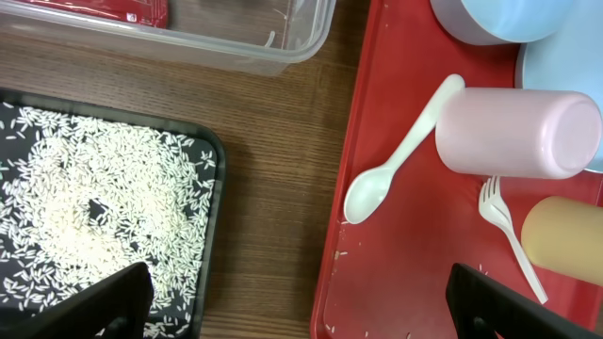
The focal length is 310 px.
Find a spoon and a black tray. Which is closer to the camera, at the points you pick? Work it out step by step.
Spoon: pixel (369, 187), depth ≈ 26.2 cm
Black tray: pixel (17, 98), depth ≈ 21.1 cm
Depths: 21.1 < 26.2
Closer: black tray
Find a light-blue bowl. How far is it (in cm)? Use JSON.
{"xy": [560, 61], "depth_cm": 28.6}
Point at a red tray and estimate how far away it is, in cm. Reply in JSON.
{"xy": [426, 232], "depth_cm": 28.3}
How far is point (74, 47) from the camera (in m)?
0.22
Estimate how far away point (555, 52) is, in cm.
28.4
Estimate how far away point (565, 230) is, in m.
0.27
